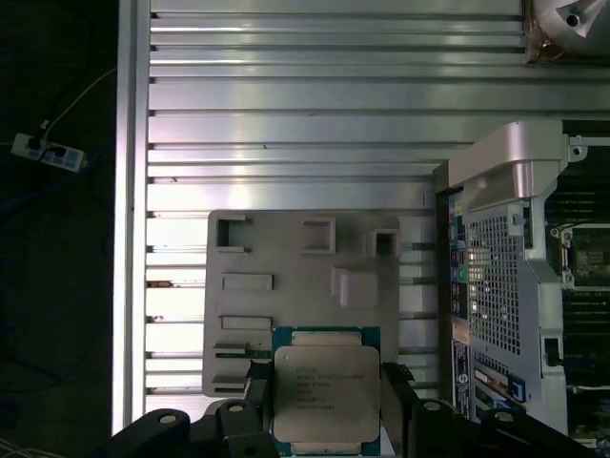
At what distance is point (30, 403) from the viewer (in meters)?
1.218

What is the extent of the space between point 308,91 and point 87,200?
1.075 m

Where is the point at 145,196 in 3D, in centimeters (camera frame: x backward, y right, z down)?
(-43.6, -18.3, -4.4)

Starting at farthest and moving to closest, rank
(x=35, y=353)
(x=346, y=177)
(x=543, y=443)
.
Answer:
(x=35, y=353) → (x=346, y=177) → (x=543, y=443)

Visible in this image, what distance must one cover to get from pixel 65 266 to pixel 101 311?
0.190m

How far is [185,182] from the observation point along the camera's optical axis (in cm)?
43.8

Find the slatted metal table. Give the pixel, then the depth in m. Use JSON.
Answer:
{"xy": [287, 95], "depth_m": 0.446}

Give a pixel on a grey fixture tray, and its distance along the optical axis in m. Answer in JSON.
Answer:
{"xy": [287, 259], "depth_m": 0.426}

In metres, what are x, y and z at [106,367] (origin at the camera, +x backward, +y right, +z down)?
(-1.223, -0.644, 0.435)

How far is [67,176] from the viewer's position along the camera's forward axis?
124.4 cm

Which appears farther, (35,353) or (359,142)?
(35,353)

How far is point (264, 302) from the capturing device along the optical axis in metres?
0.422

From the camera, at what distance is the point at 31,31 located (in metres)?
1.281

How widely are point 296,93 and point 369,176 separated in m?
0.131

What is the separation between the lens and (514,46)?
0.457m

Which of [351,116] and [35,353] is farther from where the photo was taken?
[35,353]

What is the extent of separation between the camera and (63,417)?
3.999 ft

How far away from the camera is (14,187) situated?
1.237 meters

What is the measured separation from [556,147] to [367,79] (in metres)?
0.240
